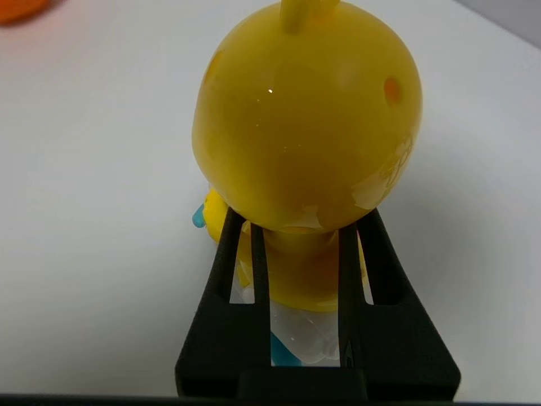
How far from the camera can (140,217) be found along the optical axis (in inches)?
8.55

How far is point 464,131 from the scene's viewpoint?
0.23 metres

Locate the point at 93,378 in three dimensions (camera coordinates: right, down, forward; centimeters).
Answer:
(-9.7, 9.6, 19.7)

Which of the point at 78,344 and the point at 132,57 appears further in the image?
the point at 132,57

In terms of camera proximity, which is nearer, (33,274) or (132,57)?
(33,274)

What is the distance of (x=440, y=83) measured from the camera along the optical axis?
0.23 metres

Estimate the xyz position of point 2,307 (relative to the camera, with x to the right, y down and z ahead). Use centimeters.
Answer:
(-15.4, 6.0, 20.5)

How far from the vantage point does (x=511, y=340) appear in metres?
0.20

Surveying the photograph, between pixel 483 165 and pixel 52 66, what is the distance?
0.936 ft

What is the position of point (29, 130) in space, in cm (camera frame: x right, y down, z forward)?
(-15.6, -4.7, 23.3)

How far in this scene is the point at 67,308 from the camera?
0.672 ft

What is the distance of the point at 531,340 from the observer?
0.20 m

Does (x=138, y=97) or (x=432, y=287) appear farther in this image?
(x=138, y=97)

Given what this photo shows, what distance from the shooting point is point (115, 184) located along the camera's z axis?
22.3cm

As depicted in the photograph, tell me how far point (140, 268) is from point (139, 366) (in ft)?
0.18

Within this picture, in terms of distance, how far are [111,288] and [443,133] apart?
0.22m

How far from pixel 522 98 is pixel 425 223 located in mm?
104

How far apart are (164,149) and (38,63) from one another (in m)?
0.11

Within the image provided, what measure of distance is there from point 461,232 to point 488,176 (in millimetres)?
39

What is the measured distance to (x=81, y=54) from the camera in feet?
0.80

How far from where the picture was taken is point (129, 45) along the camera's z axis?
0.806ft
